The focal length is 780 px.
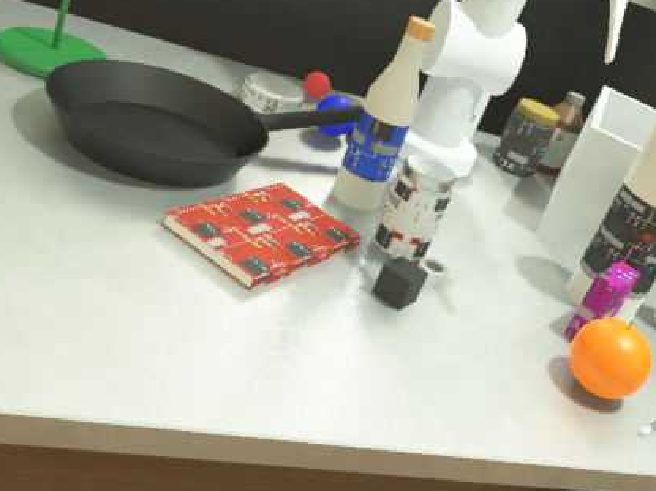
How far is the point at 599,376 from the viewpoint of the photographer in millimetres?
726

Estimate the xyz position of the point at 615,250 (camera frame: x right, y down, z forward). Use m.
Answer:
(0.329, 0.006, 0.866)

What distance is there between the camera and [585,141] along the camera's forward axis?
98.2 cm

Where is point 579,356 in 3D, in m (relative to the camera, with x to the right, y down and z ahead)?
(0.244, 0.108, 0.743)

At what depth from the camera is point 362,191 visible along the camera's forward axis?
932 mm

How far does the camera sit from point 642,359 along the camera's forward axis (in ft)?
2.370

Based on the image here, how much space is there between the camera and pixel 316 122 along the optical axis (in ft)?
3.291

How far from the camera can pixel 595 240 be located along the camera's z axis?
35.32 inches

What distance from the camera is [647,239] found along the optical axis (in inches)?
33.20

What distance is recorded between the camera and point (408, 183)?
828 millimetres

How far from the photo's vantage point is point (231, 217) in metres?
0.804
